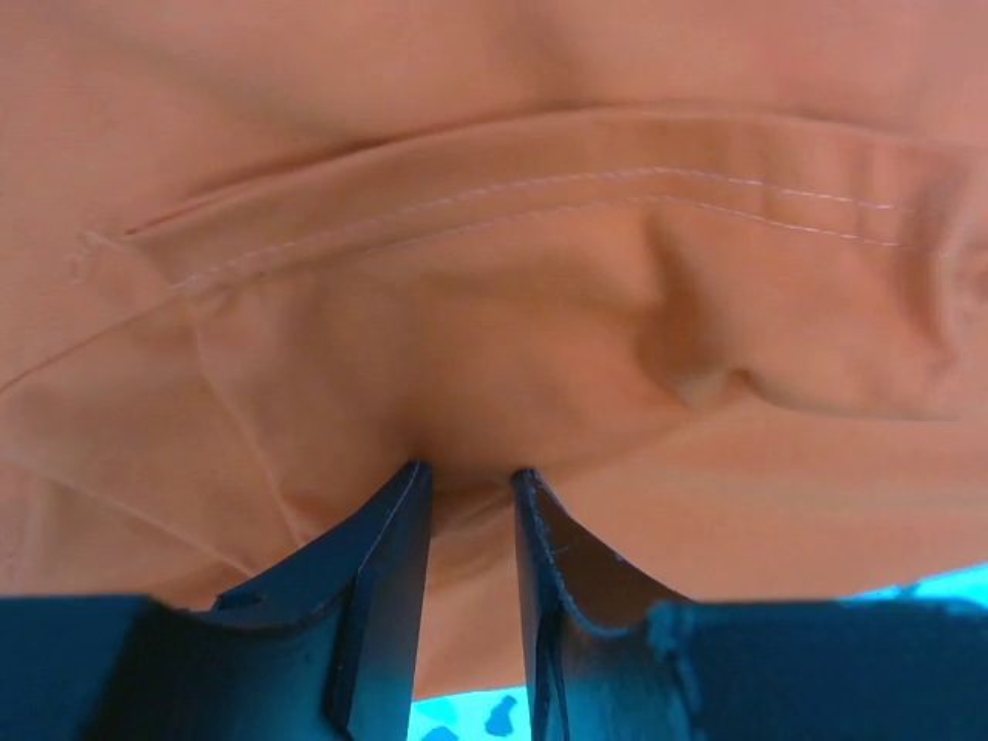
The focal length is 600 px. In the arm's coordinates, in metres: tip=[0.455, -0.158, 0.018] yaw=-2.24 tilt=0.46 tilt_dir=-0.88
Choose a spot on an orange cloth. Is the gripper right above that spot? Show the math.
Orange cloth: pixel (653, 253)
Going straight down, the gripper lands at: (470, 469)
Offset right in the image ≈ 0.042 m
Offset up in the image ≈ 0.053 m
Image right, in the arm's axes = (cos(yaw), sin(yaw)) = (cos(-2.24), sin(-2.24)) = (-0.620, -0.784)
Image up, in the arm's axes = (-sin(yaw), cos(yaw)) = (0.784, -0.620)
Move = offset right · image right + offset up · image up = 0.042 · (-0.620, -0.784) + 0.053 · (0.784, -0.620) = (0.016, -0.066) m
Goal = tip + move = (0.455, -0.158) + (0.016, -0.066) = (0.471, -0.224) m
Length of the move = √(0.016² + (-0.066)²) = 0.068 m
Lined up (within 0.02 m)? 0.068 ≥ 0.02, so no
